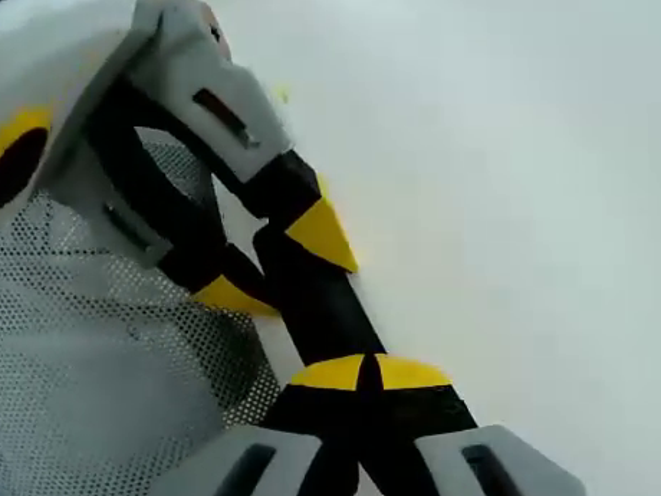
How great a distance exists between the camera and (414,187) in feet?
0.483

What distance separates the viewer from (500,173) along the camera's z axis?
0.424 feet

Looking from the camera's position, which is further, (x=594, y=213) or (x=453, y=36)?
(x=453, y=36)

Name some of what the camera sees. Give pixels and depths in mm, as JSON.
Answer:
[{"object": "white bench", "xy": [559, 161], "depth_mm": 116}]

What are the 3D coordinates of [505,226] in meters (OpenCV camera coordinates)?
(0.082, -0.009, 0.126)

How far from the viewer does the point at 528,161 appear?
0.124 m

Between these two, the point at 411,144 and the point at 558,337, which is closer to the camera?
the point at 558,337

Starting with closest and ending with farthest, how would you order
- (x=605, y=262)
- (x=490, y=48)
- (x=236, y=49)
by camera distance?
1. (x=605, y=262)
2. (x=490, y=48)
3. (x=236, y=49)

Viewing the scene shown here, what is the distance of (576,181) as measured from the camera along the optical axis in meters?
0.111

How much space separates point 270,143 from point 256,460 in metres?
0.091

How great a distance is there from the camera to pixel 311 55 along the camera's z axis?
19.5 centimetres

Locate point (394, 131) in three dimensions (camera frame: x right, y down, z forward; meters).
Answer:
(0.035, -0.065, 0.157)

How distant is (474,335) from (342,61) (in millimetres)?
190

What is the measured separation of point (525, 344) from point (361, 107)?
15.9 cm

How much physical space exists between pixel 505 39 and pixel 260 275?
0.680 feet

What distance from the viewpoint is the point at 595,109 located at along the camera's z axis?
10.7cm

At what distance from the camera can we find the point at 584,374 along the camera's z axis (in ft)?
0.317

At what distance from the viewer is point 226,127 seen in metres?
0.088
